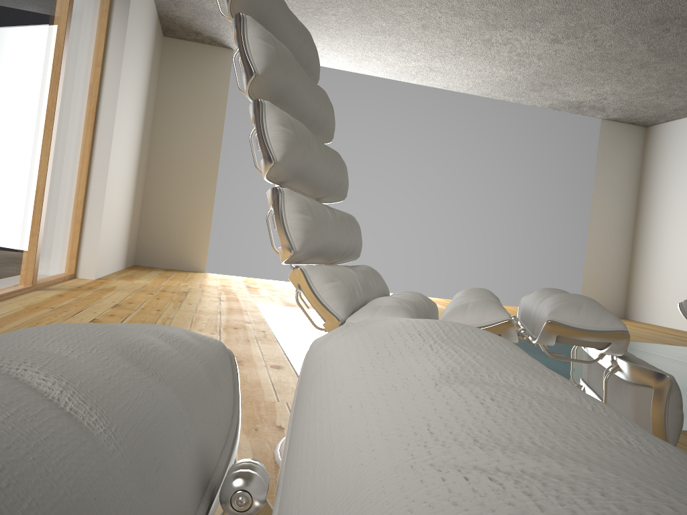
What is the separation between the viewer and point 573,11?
4.54 metres

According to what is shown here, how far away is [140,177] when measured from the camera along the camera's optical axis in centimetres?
593

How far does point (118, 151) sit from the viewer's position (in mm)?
4527

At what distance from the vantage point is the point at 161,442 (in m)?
0.22

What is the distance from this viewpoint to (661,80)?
5.79 m

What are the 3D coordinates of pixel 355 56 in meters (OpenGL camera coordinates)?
(0.13, 1.91, -6.21)

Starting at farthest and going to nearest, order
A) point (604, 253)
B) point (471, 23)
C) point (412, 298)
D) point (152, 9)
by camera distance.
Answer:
point (604, 253) → point (152, 9) → point (471, 23) → point (412, 298)

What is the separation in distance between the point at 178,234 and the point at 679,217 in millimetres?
5655

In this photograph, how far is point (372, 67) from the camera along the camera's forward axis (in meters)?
6.50

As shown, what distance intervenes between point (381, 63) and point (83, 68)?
3.36 m

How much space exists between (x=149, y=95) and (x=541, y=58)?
12.4 ft

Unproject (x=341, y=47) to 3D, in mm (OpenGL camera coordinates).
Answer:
(-24, 1935, -6001)

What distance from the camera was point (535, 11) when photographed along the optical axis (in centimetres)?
463

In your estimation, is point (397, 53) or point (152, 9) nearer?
point (152, 9)

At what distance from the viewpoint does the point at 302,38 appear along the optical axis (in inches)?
54.4

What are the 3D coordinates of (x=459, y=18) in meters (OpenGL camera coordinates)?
(0.96, 1.83, -4.93)

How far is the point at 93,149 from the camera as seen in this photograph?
4.21 m

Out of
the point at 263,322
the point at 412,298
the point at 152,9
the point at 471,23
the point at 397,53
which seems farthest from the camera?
the point at 397,53

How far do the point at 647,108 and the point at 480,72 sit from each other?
6.99 ft

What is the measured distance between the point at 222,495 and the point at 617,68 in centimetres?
622

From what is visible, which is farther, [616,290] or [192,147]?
[616,290]

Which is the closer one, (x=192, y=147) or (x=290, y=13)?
(x=290, y=13)

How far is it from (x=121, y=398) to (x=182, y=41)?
673 centimetres
